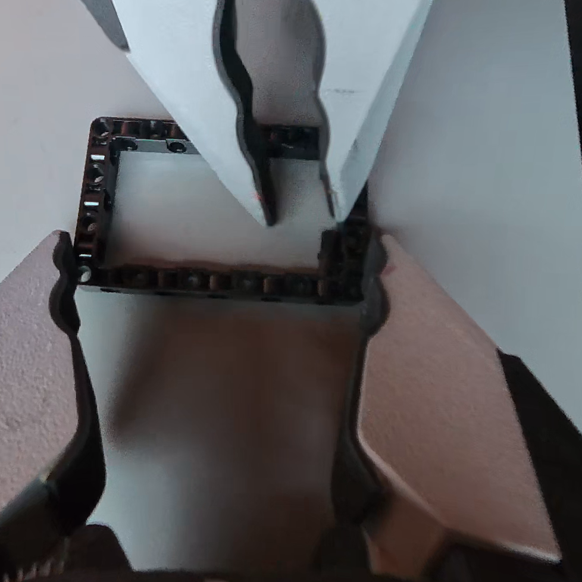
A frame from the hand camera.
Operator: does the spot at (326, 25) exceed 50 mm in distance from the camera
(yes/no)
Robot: yes
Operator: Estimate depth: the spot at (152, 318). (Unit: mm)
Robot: Looks like 144 mm.
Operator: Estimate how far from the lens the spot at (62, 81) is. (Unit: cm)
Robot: About 15.7 cm.
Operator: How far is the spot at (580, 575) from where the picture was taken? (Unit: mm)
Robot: 64 mm from the camera.
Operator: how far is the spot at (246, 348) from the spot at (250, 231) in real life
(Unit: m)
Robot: Close to 0.037 m.
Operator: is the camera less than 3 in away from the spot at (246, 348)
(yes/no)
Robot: no
